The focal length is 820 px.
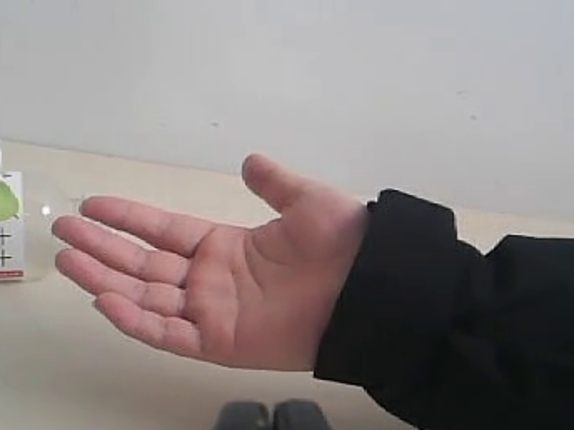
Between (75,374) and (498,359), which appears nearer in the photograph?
(498,359)

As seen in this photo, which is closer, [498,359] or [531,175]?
[498,359]

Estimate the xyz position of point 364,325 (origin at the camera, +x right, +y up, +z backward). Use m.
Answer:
(0.031, -0.044, -0.326)

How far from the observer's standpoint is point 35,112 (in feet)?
2.359

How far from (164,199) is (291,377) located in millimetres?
258

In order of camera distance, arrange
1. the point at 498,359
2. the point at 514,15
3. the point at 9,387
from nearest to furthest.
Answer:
the point at 498,359, the point at 9,387, the point at 514,15

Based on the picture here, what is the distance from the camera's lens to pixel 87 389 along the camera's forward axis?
42.4 cm

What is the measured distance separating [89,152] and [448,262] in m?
0.472

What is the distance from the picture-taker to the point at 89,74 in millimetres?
701

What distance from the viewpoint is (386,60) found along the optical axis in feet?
2.241

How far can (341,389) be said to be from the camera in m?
0.454

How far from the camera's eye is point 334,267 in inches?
13.59

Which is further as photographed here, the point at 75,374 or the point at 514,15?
the point at 514,15

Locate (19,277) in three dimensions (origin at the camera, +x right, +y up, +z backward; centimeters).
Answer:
(-16.8, -3.9, -51.4)

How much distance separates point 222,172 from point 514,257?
0.420 metres

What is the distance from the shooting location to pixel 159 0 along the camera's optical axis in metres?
0.673

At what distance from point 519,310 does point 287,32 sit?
410 mm

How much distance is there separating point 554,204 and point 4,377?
0.499m

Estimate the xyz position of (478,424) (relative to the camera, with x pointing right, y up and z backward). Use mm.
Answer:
(75, -82, -323)

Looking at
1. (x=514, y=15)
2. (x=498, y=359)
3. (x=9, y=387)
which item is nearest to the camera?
(x=498, y=359)

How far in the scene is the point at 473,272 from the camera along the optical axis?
33.7 cm

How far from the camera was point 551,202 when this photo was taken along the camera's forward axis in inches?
28.83

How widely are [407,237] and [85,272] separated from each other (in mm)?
150
